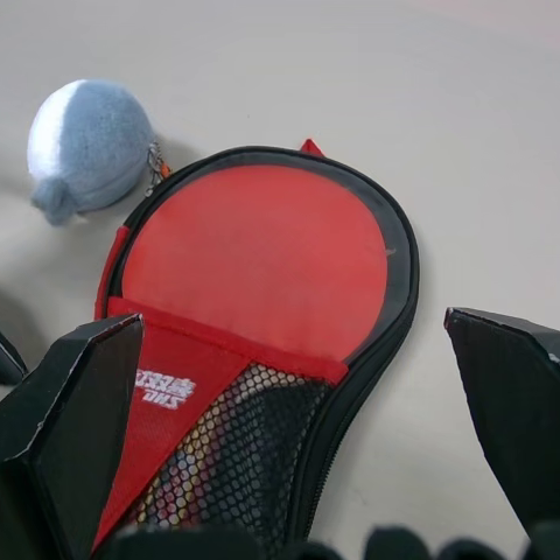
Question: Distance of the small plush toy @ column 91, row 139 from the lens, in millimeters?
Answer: 255

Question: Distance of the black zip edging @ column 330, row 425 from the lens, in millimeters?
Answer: 197

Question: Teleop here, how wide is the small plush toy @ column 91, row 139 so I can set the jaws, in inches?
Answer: 3.0

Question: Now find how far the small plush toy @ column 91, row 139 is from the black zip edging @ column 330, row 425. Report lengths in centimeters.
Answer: 19.5

